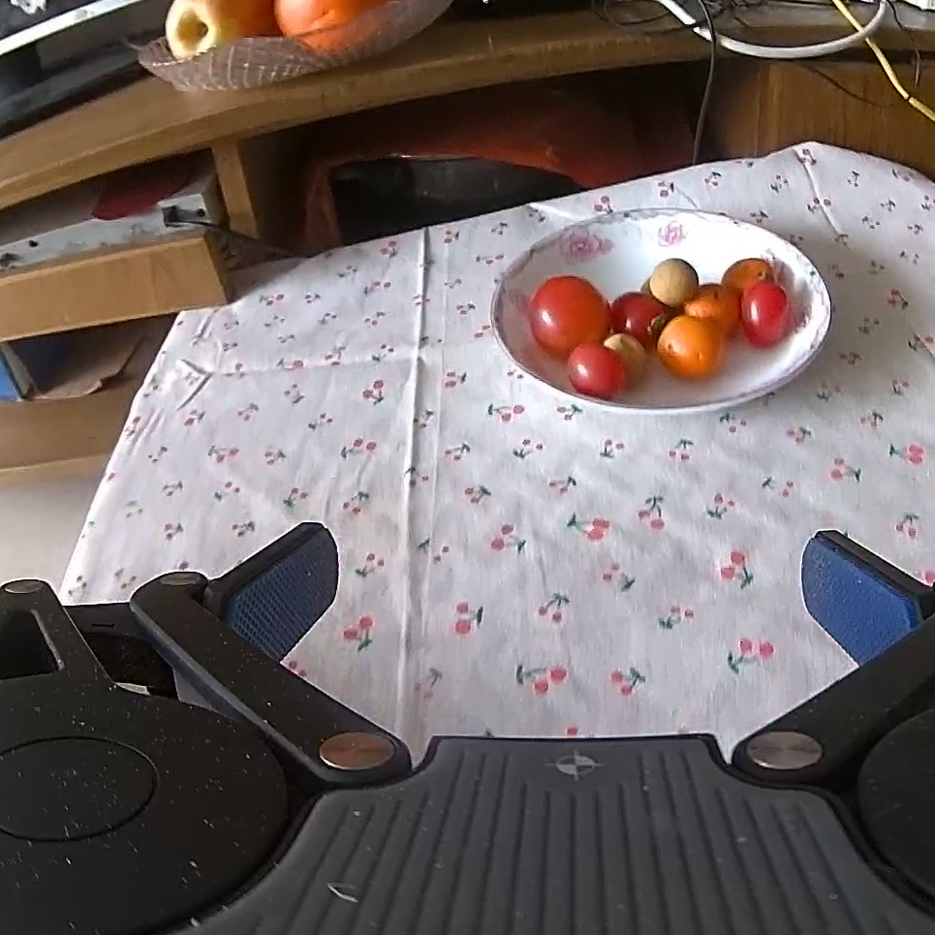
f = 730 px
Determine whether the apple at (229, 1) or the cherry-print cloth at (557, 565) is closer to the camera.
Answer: the cherry-print cloth
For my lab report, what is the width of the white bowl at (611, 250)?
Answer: approximately 7.2 inches
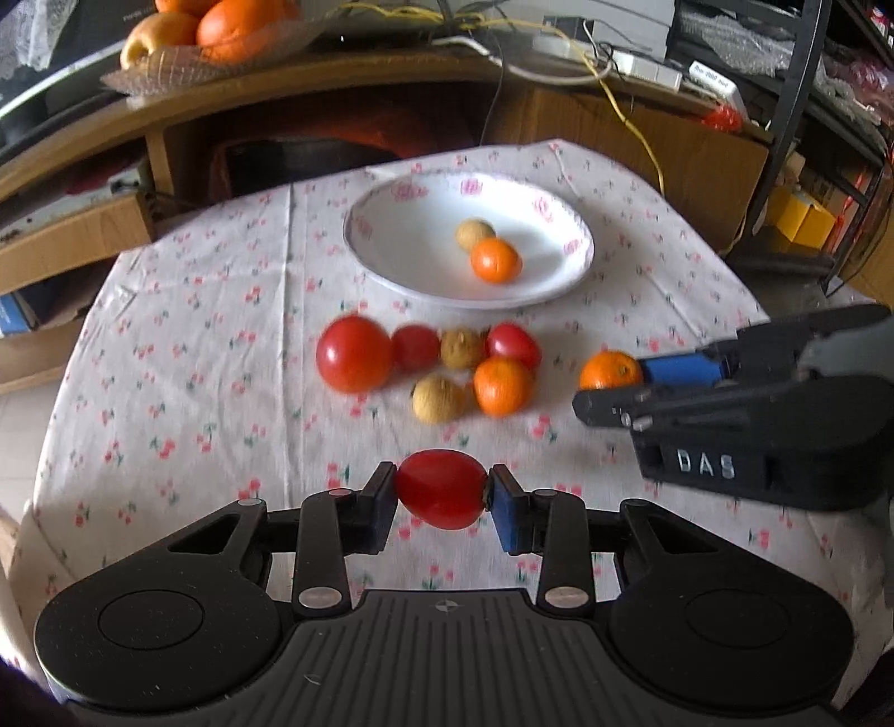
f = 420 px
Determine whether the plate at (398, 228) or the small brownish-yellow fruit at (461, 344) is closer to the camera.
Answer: the small brownish-yellow fruit
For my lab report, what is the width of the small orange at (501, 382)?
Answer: approximately 1.3 inches
